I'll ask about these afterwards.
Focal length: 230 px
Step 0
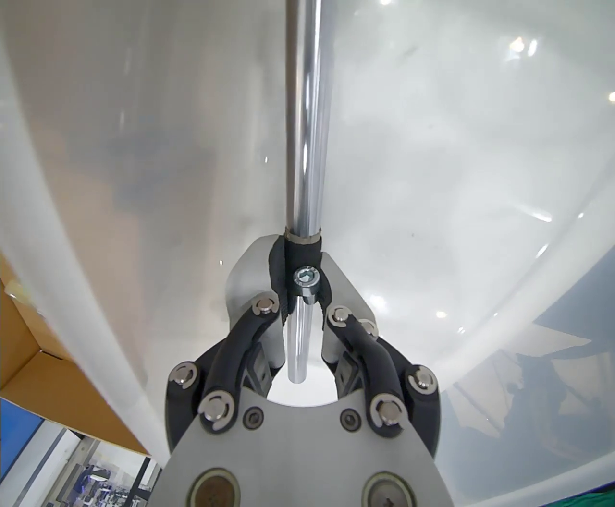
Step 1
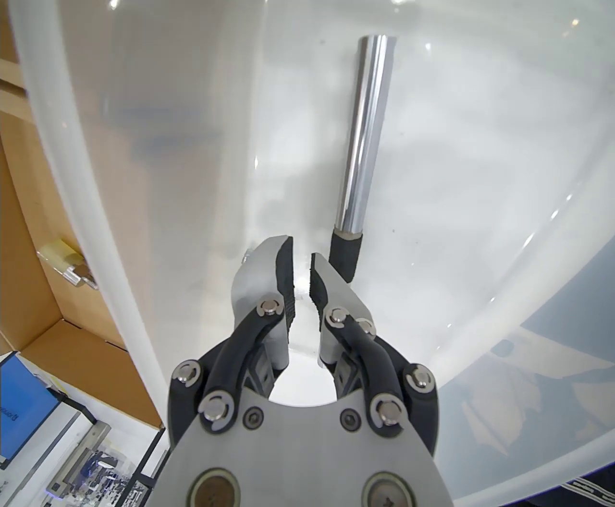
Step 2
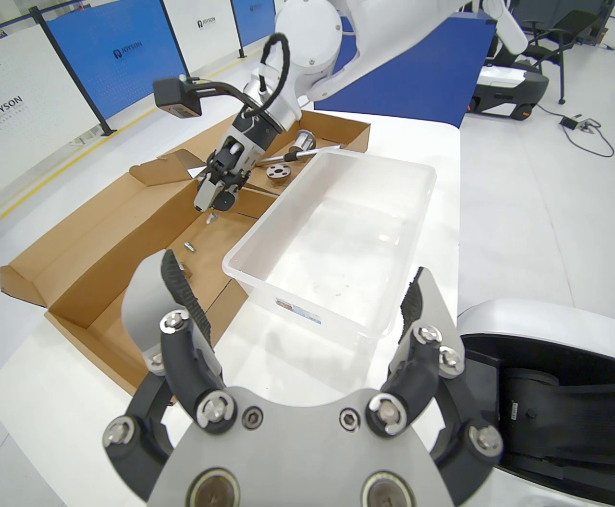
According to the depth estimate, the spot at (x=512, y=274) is 38.8 inches from the camera.
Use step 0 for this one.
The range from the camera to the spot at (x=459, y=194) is 4.5 inches.
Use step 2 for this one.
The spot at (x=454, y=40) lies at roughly 27.4 inches from the camera.
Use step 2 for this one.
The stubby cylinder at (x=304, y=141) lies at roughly 20.8 inches from the camera.
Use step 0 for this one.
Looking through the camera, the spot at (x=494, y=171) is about 4.2 inches away.
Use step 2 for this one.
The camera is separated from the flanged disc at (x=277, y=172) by 20.5 inches.
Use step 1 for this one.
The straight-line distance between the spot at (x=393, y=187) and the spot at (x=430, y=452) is 4.6 inches.
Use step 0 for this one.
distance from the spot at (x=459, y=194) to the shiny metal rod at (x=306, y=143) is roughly 3.4 inches
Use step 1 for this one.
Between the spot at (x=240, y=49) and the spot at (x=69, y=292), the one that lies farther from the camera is the spot at (x=69, y=292).
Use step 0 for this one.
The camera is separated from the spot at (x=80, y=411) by 9.3 inches.
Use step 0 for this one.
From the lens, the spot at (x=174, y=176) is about 5.1 inches away.
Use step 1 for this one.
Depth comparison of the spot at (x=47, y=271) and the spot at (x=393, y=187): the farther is the spot at (x=47, y=271).
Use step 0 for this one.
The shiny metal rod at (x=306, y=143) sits 3.3 inches from the camera.
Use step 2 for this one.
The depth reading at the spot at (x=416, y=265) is 14.0 inches.
